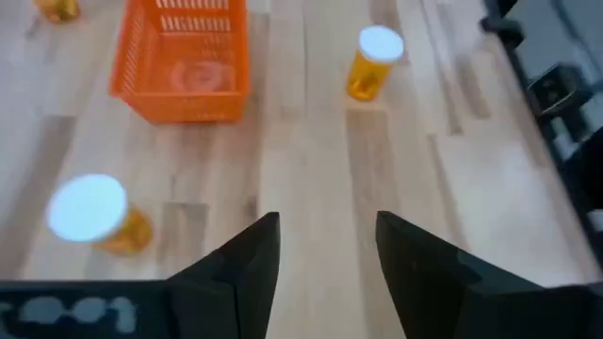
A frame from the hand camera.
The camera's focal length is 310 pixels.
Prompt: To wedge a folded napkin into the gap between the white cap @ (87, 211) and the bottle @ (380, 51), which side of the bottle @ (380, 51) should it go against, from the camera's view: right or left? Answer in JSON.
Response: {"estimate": "left"}

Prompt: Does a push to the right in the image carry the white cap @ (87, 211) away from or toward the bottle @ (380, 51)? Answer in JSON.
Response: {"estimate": "toward"}

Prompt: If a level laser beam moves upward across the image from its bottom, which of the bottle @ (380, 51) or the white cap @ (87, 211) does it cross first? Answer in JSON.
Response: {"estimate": "the white cap"}

